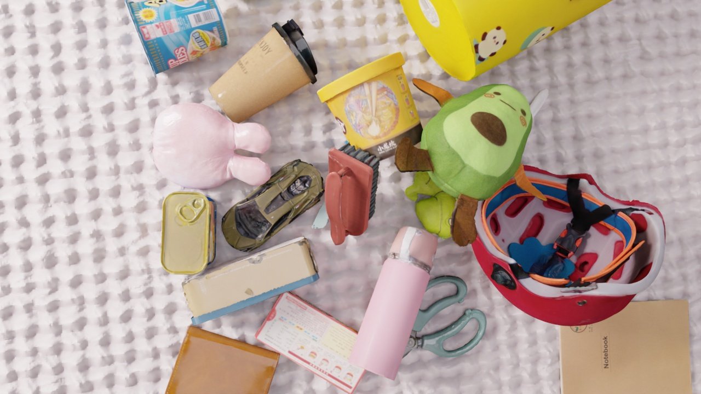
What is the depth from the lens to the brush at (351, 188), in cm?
65.3
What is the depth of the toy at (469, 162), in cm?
62.9
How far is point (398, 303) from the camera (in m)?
0.63
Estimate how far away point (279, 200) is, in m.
0.67
